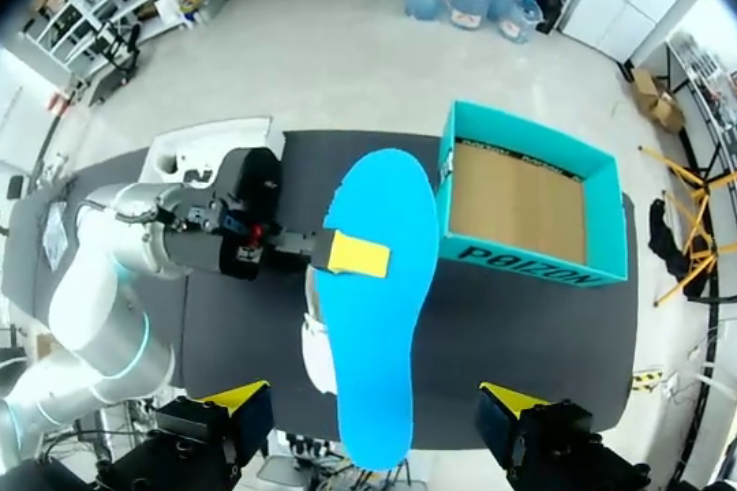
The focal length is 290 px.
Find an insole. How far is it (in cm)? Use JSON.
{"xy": [384, 199], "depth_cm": 21.0}
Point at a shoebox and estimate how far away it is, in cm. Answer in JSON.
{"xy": [530, 197], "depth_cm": 58.4}
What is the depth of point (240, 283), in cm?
59.4
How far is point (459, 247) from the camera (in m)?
0.49
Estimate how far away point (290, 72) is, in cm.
148.1
